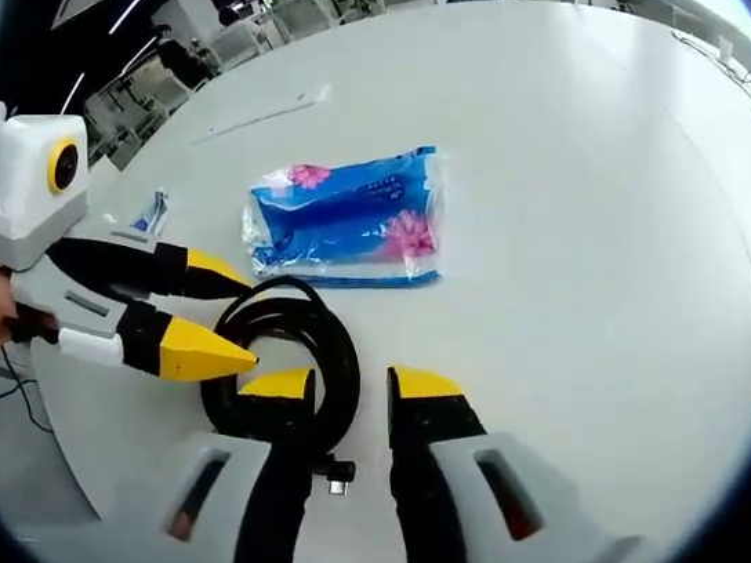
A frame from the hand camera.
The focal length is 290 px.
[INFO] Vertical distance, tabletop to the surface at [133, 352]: 8.3 cm
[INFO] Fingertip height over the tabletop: 1.7 cm
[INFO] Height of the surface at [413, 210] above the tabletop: 1.5 cm
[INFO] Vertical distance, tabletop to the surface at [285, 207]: 2.8 cm
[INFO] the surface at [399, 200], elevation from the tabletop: 2.3 cm
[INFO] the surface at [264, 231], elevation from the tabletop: 2.0 cm
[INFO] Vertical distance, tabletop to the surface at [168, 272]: 5.6 cm
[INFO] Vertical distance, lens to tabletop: 14.6 cm
